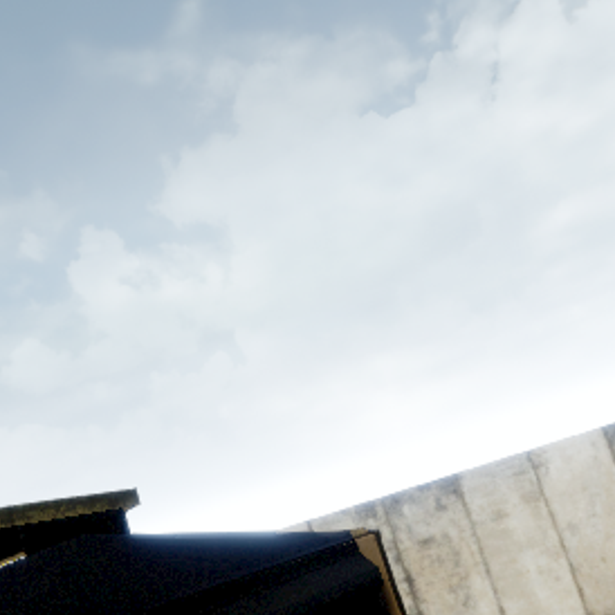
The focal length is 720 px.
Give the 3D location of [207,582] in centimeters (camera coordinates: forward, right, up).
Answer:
(255, -36, -101)

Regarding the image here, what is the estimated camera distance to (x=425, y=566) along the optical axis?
11.0 metres

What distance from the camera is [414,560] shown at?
36.1 ft

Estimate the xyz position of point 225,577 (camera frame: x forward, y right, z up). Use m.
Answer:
(2.63, -0.31, -1.03)

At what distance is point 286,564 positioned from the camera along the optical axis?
2958mm

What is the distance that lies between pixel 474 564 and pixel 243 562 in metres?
9.16

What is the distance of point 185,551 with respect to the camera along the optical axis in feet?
8.31

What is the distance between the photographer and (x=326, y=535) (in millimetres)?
3295

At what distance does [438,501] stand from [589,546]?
2385 millimetres

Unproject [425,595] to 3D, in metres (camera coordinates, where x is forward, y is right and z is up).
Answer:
(10.87, 1.85, -4.56)

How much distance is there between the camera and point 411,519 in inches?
439

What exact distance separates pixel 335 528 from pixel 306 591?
343 inches

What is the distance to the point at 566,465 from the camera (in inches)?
436

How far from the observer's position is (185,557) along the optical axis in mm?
2517

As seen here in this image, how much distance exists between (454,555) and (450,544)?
7.2 inches

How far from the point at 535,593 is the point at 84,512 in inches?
402

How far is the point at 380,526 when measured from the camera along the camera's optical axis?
11.2 m

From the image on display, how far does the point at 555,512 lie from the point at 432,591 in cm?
229
